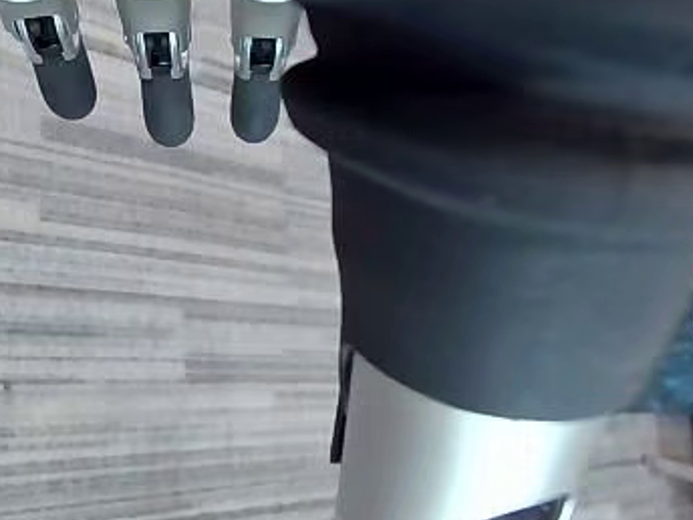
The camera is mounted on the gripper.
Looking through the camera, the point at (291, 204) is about 85cm away.
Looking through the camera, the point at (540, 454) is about 9cm away.
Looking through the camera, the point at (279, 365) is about 79cm away.
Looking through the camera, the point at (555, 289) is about 7cm away.
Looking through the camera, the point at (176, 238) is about 72cm away.
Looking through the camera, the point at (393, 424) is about 9cm away.
